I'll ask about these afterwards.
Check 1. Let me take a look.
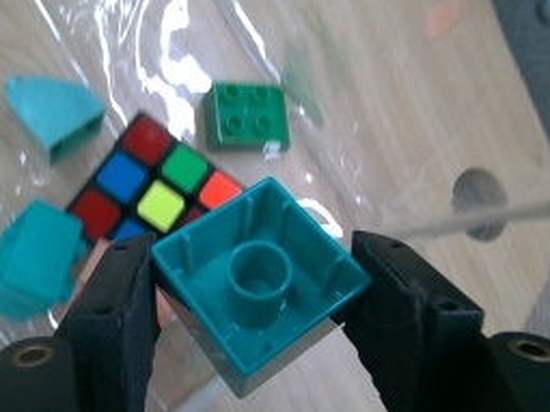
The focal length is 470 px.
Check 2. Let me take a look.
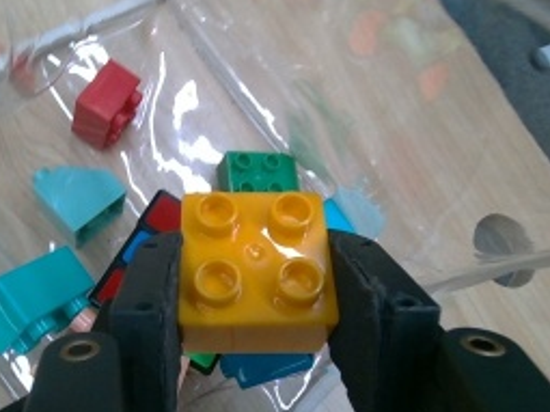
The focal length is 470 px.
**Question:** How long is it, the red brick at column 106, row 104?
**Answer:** about 41 millimeters

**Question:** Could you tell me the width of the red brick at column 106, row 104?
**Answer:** about 26 millimeters

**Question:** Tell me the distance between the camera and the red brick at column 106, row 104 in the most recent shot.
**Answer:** about 225 millimeters

